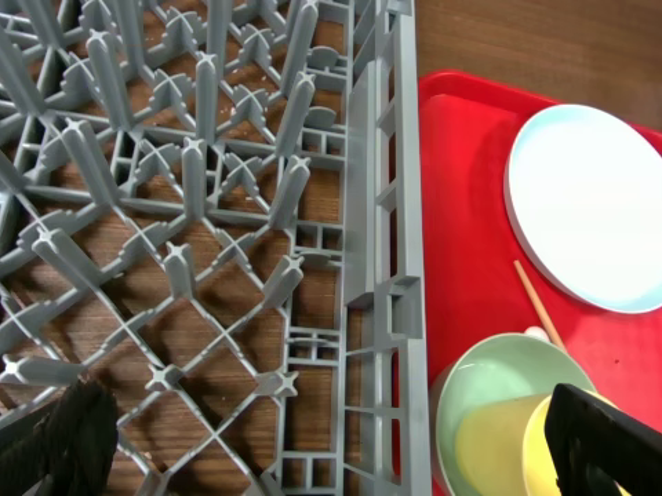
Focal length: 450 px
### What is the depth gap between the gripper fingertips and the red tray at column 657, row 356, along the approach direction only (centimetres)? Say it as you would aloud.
twenty-one centimetres

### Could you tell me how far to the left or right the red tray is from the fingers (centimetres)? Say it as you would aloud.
right by twenty-six centimetres

